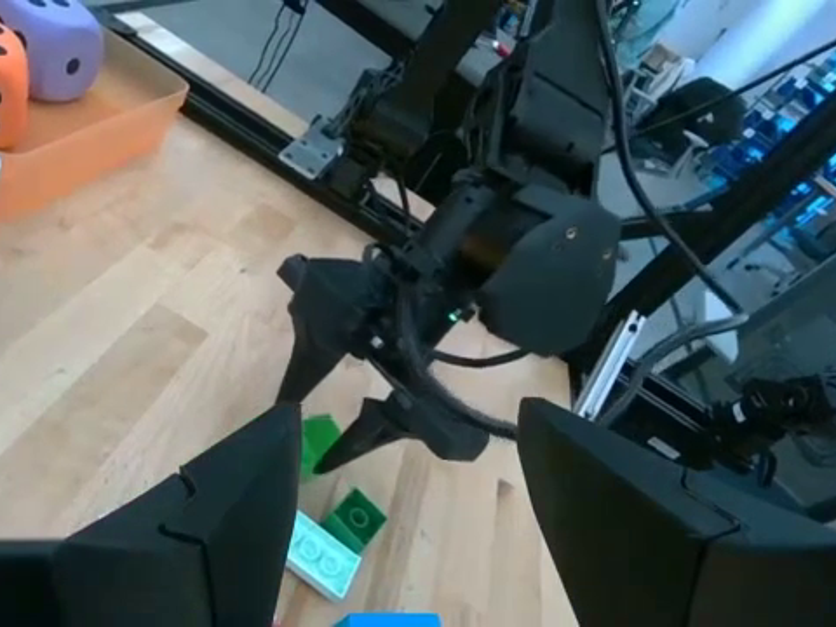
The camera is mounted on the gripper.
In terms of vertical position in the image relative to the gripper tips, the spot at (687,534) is further down.
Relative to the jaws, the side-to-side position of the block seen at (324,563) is 0.03 metres to the left.
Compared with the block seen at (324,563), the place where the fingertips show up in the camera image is higher.
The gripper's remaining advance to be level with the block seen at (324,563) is 0.18 metres.
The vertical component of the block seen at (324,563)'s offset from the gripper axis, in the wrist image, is 0.21 metres down.
